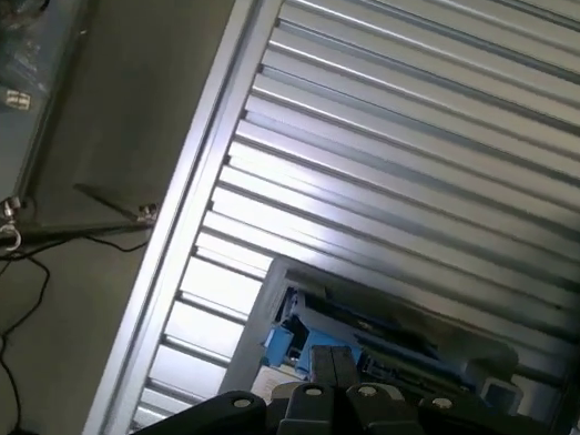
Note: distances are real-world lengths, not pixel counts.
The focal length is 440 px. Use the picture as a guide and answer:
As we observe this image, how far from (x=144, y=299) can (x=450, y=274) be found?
0.254 meters

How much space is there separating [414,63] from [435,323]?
0.213m

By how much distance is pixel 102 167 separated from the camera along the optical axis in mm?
1214

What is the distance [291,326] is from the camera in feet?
0.683

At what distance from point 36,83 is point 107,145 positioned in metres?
0.225

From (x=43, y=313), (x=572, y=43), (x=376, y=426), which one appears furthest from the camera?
(x=43, y=313)

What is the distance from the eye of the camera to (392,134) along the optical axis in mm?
356

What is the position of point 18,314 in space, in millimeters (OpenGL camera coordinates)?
(-766, -274, -1227)

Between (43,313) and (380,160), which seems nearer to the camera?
(380,160)

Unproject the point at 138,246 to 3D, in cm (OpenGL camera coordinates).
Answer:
(-41.8, -8.1, -120.7)

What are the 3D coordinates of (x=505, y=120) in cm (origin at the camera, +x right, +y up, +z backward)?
(17.5, 7.9, -35.1)

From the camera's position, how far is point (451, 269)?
35.4 cm

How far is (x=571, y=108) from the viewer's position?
34.8 centimetres

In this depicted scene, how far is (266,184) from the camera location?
36.1 cm

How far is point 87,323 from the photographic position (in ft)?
3.982

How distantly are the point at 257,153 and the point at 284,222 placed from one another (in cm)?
6.1

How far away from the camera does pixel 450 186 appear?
353 mm

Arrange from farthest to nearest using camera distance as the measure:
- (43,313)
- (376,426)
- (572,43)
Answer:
(43,313)
(572,43)
(376,426)

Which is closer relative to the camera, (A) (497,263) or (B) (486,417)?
(B) (486,417)

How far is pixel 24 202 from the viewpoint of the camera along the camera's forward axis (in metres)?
1.164

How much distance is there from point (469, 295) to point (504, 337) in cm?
4.6

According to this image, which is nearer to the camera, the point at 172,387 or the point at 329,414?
the point at 329,414

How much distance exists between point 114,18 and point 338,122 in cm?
110.8
